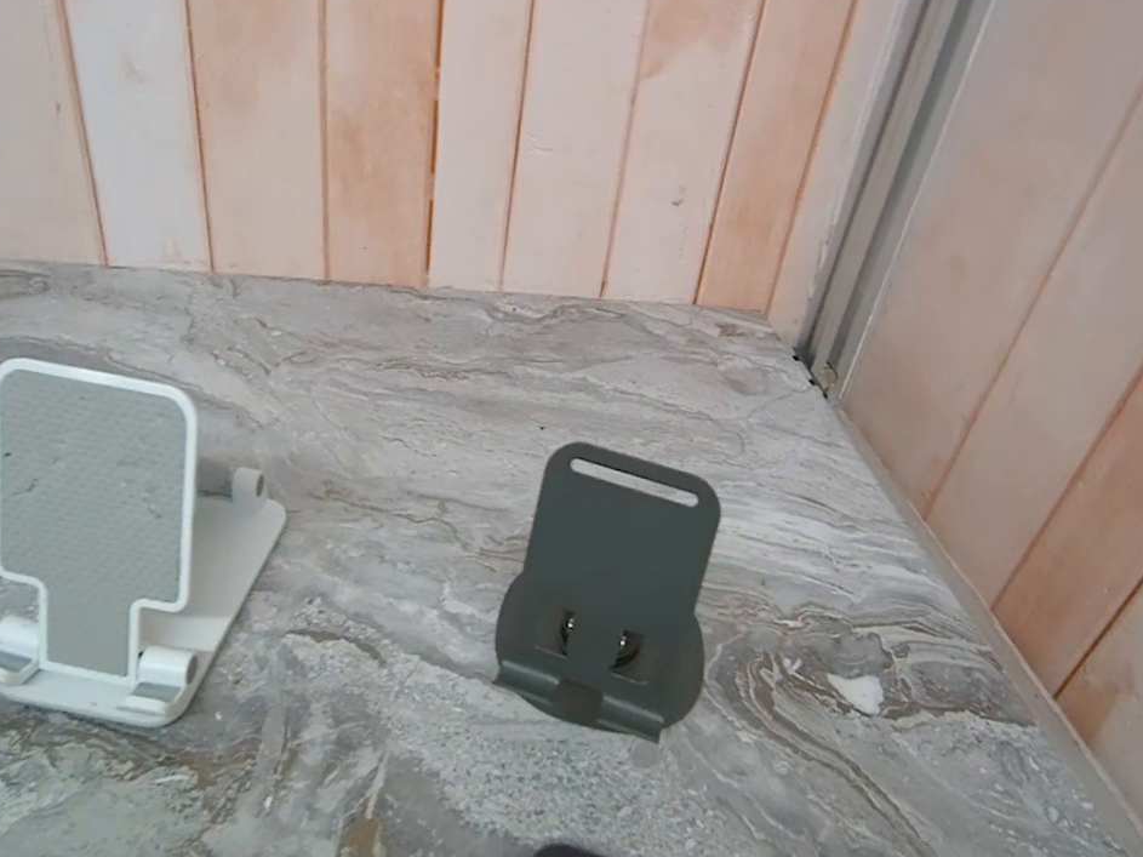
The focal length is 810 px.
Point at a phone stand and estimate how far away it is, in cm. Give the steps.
Location: (594, 638)
Edge pixels: (523, 566), (696, 617)
Apparent size = √((696 − 523)² + (617 − 566)²) = 180 px
Physical size ≈ 6.0 cm
Depth = focal length × physical size ÷ apparent size = 810 × 6.0 ÷ 180 = 27.0 cm
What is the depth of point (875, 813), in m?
0.280
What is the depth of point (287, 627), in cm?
31.1
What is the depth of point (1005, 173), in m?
0.439
